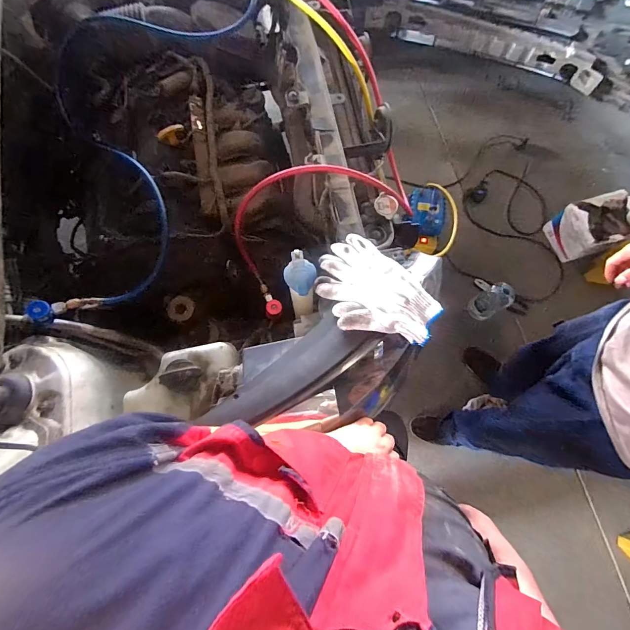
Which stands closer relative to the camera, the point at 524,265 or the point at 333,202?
the point at 333,202

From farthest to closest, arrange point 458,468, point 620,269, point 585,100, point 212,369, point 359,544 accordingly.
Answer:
point 585,100
point 458,468
point 620,269
point 212,369
point 359,544

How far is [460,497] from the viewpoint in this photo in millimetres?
1289

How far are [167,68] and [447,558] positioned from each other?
1.024m

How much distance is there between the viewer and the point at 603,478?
4.192 feet

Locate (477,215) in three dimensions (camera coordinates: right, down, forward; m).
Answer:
(0.775, -0.473, 1.699)

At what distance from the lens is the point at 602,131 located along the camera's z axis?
1.742 metres

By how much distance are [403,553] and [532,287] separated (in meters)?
1.727

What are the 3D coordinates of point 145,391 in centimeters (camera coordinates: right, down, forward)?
(-29.1, 13.0, 60.4)

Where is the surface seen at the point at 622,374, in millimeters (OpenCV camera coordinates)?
(497, 96, 576)

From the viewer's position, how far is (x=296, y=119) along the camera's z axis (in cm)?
75.7

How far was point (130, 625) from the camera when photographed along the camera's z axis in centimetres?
14.8

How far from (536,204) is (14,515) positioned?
191.9 cm

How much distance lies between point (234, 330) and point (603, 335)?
723 mm

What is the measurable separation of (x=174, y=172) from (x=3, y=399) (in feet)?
1.627

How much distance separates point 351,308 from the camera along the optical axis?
0.548 meters

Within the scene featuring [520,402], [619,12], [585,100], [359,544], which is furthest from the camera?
[585,100]

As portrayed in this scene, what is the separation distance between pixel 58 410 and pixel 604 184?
2376 mm

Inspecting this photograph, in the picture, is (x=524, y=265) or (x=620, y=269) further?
(x=524, y=265)

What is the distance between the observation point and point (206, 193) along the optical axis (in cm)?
72.8

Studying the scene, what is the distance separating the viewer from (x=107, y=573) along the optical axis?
0.520ft

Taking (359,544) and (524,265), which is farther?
(524,265)

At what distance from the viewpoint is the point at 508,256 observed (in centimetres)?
170.3
